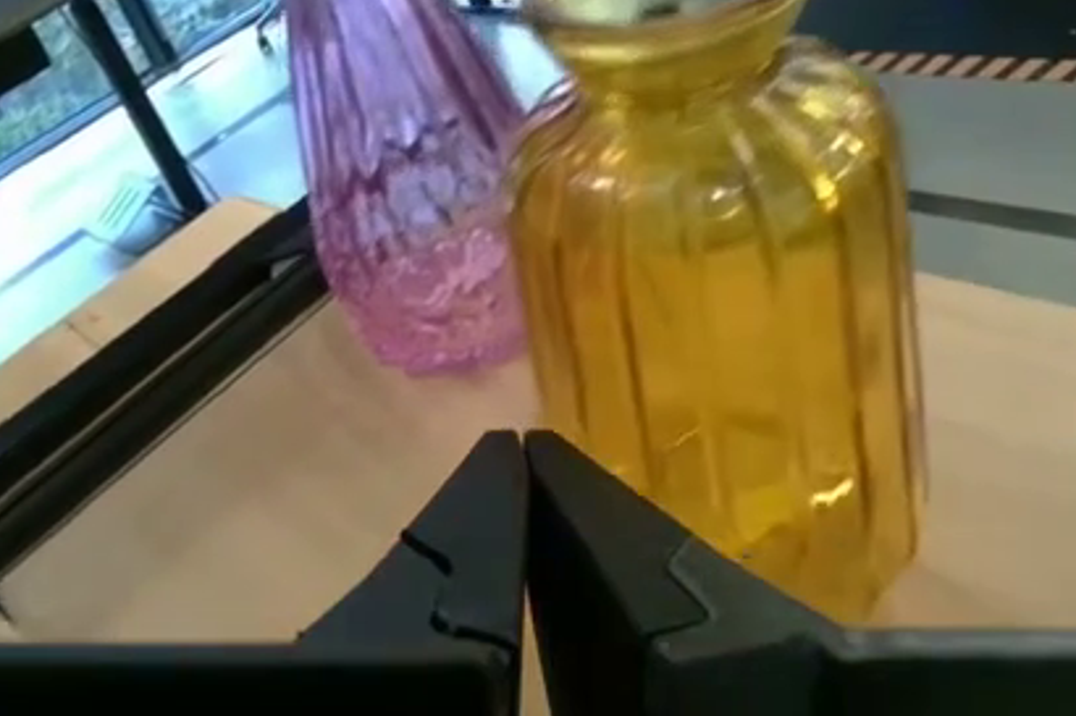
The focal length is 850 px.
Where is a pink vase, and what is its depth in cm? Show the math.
Pixel: (387, 135)
Edges: (298, 119), (504, 81)
Size in the image = √((504 − 298)² + (119 − 81)²) = 209 px
True size ≈ 4.9 cm
Depth = focal length × true size / size in the image = 850 × 4.9 / 209 = 19.9 cm
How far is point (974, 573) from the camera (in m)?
0.148
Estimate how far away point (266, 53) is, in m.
3.456
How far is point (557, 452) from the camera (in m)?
0.097
